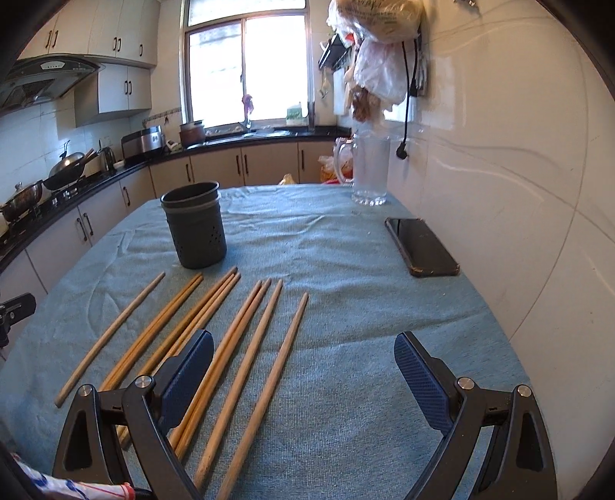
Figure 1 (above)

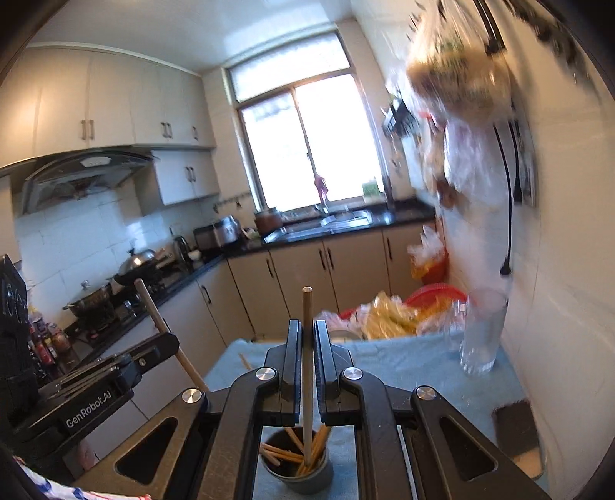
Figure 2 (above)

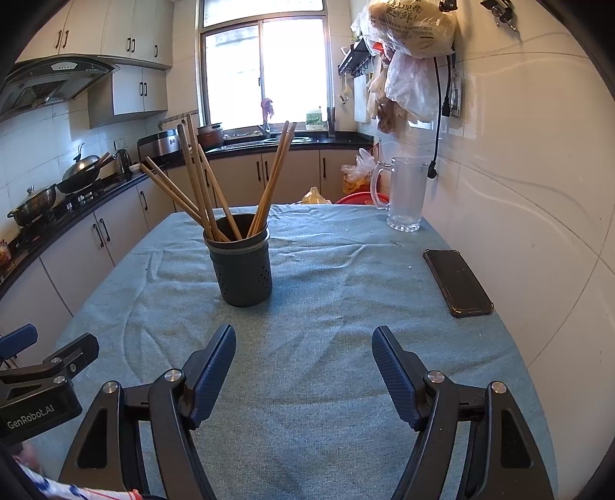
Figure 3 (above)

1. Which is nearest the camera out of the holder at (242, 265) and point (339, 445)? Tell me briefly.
Should be point (339, 445).
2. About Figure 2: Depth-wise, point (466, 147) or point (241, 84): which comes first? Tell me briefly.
It's point (466, 147).
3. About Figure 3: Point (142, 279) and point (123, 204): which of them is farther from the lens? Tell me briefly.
The more distant is point (123, 204).
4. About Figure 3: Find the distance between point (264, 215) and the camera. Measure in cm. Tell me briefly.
Maybe 27.6 cm.
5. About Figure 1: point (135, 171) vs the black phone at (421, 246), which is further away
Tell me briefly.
Looks like point (135, 171).
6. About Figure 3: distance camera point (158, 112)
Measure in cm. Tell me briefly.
I'd say 149.9 cm.
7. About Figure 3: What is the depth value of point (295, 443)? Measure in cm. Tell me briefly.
About 16.2 cm from the camera.
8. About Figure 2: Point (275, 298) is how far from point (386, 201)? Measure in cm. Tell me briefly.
Approximately 112.1 cm.
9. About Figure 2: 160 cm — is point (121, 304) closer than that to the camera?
Yes.
